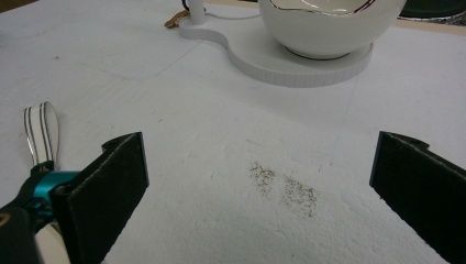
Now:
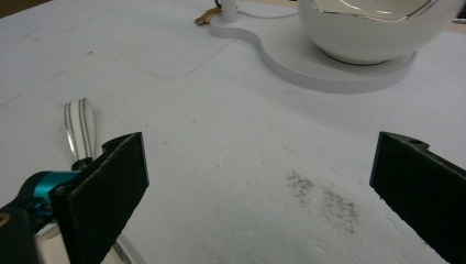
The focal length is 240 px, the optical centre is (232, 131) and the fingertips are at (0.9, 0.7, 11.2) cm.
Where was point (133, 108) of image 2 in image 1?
[99, 110]
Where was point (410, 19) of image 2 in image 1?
[358, 13]
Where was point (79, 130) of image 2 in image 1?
[39, 134]
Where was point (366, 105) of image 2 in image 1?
[327, 97]
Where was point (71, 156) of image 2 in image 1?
[31, 161]
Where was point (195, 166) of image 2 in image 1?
[159, 163]
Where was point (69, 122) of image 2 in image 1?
[29, 127]
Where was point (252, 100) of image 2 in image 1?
[218, 97]
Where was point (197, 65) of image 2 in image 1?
[165, 66]
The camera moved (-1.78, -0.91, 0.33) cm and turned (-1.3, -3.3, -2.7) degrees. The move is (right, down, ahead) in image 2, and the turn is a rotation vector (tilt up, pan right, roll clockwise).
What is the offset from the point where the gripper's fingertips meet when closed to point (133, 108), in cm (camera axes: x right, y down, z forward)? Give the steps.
Same point in image 1: (99, 110)
Lens distortion: small
Without the rotation = (99, 110) rotated by (1.3, 3.3, 2.7) degrees = (117, 99)
Parallax in x = 117 - 133 = -16 px
Pixels from centre = 117 - 232 = -115 px
Depth = (focal length * move right - pixels from centre * move ahead) / parallax = (240 * (-1.78) - (-115) * 0.33) / (-16) = (-427.2 - (-37.95)) / (-16) = -389.25 / (-16) = 24.3 cm
Right of the camera = (x - centre x) * depth / focal length = (133 - 232) * 24.3 / 240 = -10.0 cm
Down from the camera = (y - centre y) * depth / focal length = (108 - 131) * 24.3 / 240 = -2.3 cm
Offset = (right, down, depth) - fingertips = (-10.0, -2.3, 24.3) - (0.9, 0.7, 11.2) = (-10.9, -3.0, 13.1) cm
Would the fingertips close on that exact spot? no
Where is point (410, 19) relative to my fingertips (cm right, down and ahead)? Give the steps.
Same point in image 1: (358, 13)
Lens distortion: small
Without the rotation = (358, 13) rotated by (1.3, 3.3, 2.7) degrees = (384, 9)
Parallax in x = 384 - 410 = -26 px
Pixels from centre = 384 - 232 = 152 px
Depth = (focal length * move right - pixels from centre * move ahead) / parallax = (240 * (-1.78) - 152 * 0.33) / (-26) = (-427.2 - 50.16) / (-26) = -477.36 / (-26) = 18.4 cm
Right of the camera: about 13.8 cm
Down from the camera: about -8.7 cm
Offset = (right, down, depth) - fingertips = (13.8, -8.7, 18.4) - (0.9, 0.7, 11.2) = (12.9, -9.4, 7.2) cm
Would the fingertips close on that exact spot? no
